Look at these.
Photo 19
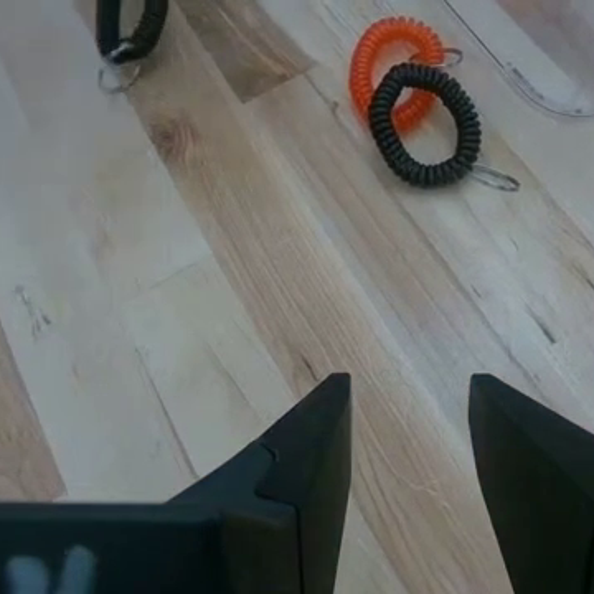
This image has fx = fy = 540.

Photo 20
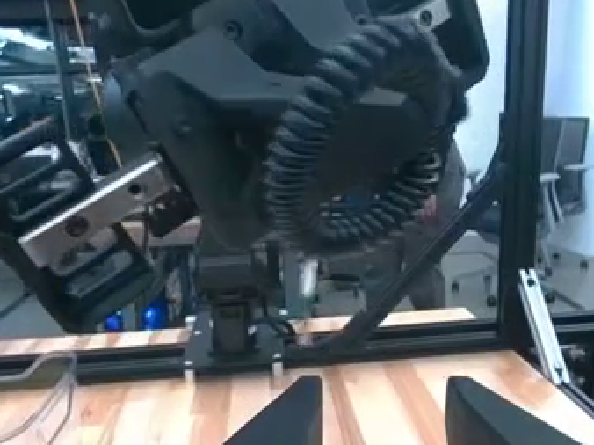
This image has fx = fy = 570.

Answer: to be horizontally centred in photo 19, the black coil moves left.
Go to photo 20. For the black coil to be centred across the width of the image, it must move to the left.
